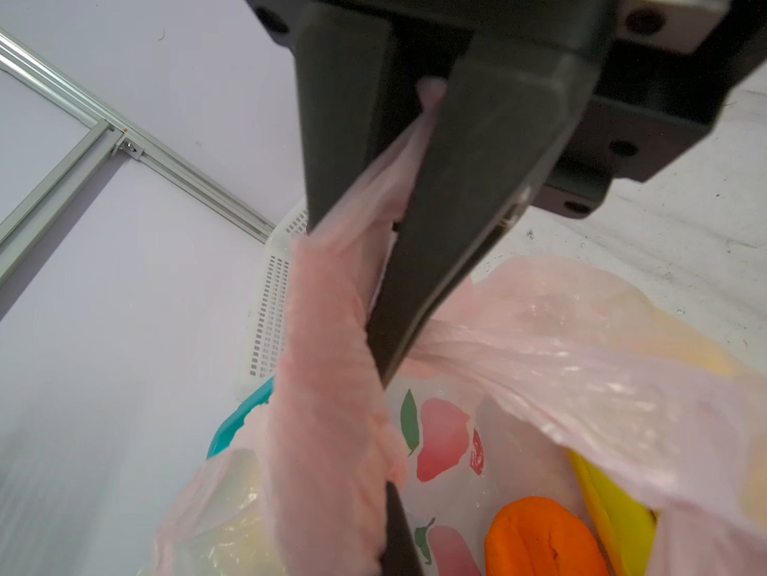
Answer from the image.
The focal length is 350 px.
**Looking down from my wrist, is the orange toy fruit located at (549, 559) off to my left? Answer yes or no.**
no

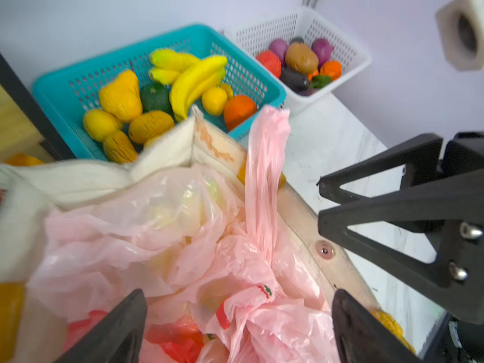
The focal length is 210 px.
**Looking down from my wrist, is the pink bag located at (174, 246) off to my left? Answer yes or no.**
yes

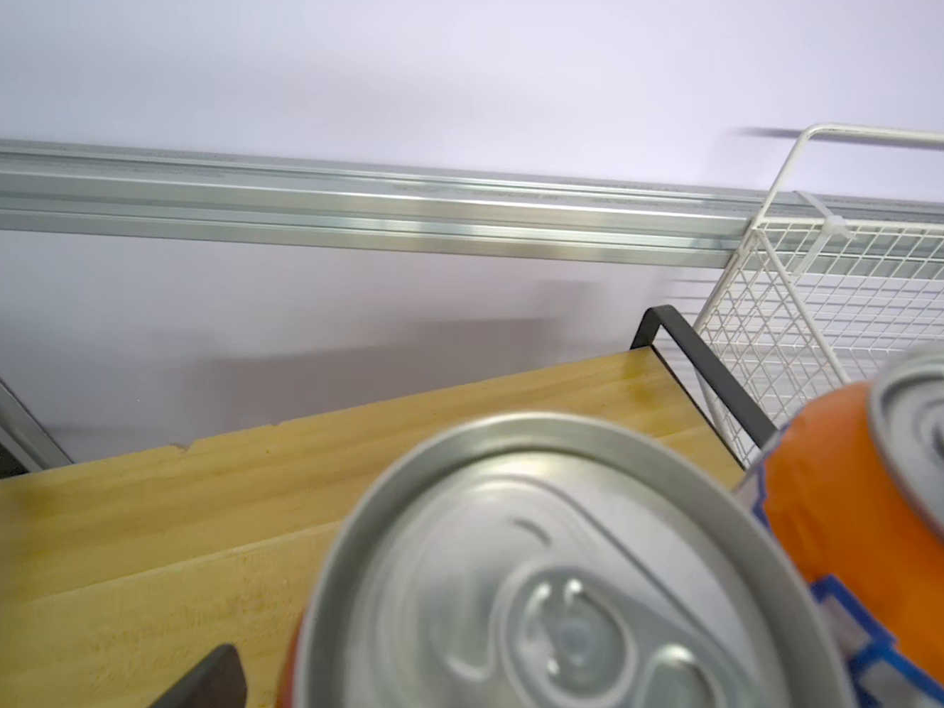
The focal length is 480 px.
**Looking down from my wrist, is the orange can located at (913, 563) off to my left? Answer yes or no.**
no

